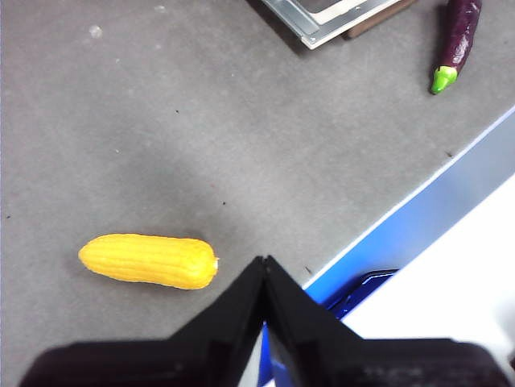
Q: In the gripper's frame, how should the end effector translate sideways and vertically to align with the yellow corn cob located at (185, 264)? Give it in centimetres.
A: To line the gripper up with the yellow corn cob located at (185, 264) in its own frame, it should move 7cm to the left and 11cm down.
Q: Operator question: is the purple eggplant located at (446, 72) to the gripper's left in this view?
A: No
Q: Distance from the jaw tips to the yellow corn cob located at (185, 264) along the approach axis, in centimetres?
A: Ignoring sideways offset, the yellow corn cob located at (185, 264) is ahead of the fingertips along the approach axis by 19cm.
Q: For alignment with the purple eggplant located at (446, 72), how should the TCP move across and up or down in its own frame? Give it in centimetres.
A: The alignment correction needed for the purple eggplant located at (446, 72) in the tool frame is 22cm to the right and 5cm up.
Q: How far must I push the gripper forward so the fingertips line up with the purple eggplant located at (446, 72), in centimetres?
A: The purple eggplant located at (446, 72) lies ahead of the gripper tips, along the gripper axis, by 36cm.
